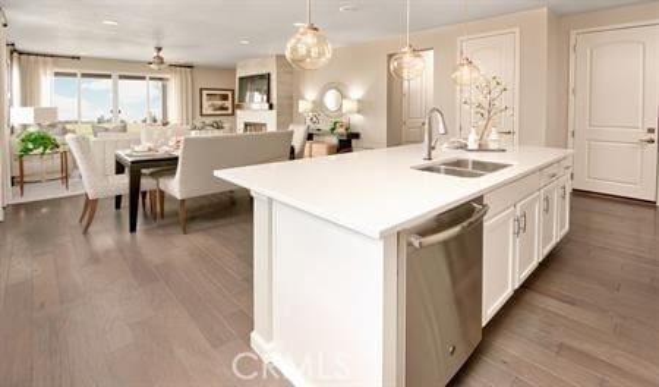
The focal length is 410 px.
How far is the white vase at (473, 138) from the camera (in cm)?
336.1
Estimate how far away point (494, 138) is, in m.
3.39
